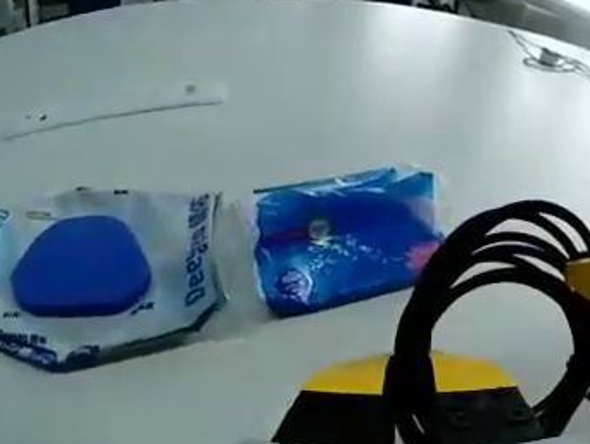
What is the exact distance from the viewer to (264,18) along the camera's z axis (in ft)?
2.13

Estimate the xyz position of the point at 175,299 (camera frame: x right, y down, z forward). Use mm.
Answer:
(-72, 45, 203)

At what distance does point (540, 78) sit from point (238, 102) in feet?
2.03

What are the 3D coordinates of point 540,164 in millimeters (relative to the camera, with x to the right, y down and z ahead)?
(277, -64, 344)

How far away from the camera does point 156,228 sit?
239 millimetres

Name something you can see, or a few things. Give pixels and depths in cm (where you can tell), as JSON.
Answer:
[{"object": "white bench", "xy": [380, 85], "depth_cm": 44.7}, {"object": "black cable coil", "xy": [501, 327]}]

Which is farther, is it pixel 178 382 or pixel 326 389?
pixel 178 382

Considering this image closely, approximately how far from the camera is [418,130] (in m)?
0.37

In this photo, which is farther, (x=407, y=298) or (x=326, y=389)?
(x=407, y=298)

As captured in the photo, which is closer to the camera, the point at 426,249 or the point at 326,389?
the point at 326,389

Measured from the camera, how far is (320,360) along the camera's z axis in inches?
7.55

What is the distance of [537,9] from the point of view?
1.49m

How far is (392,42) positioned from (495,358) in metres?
0.59

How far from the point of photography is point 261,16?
65.8 centimetres

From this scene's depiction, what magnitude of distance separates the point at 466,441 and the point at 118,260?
0.22 meters

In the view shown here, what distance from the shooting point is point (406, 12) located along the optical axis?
816mm

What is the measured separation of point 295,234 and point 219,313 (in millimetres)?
70

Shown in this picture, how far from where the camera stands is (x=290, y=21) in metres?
0.65
